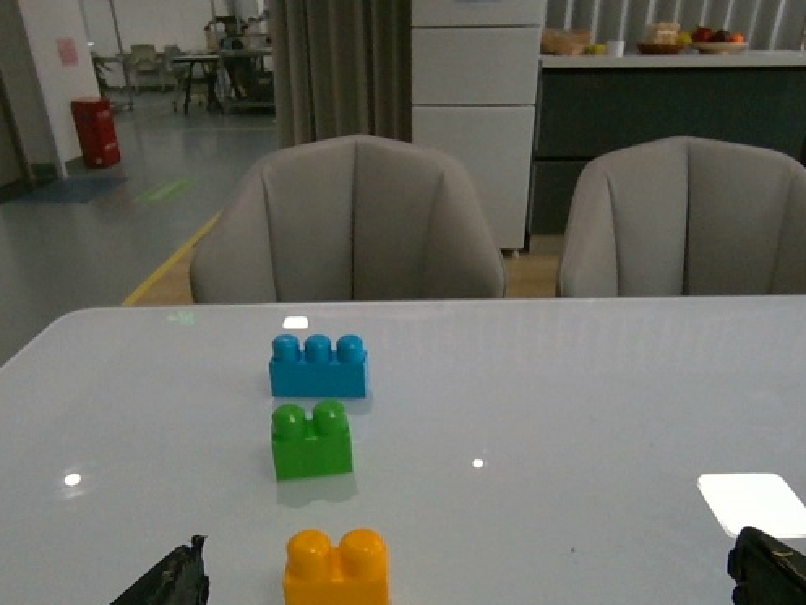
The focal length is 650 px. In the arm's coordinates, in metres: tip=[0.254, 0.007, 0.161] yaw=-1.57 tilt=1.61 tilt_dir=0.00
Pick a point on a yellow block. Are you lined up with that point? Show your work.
Yellow block: at (336, 576)
Spot straight below the gripper: below the picture
Gap right in the picture ≈ -0.034 m
Gap up in the picture ≈ 0.209 m
Picture right, in the arm's axes = (cos(yaw), sin(yaw)) = (cos(-1.57), sin(-1.57)) = (0.001, -1.000)
Picture up, in the arm's axes = (-sin(yaw), cos(yaw)) = (1.000, 0.001)
Move = gap right · picture right + gap up · picture up = -0.034 · (0.001, -1.000) + 0.209 · (1.000, 0.001) = (0.209, 0.034) m
Target = tip + move = (0.254, 0.007) + (0.209, 0.034) = (0.463, 0.041) m
Length of the move = √(0.209² + 0.034²) = 0.212 m
Lined up (within 0.02 m)? 0.212 ≥ 0.02, so no
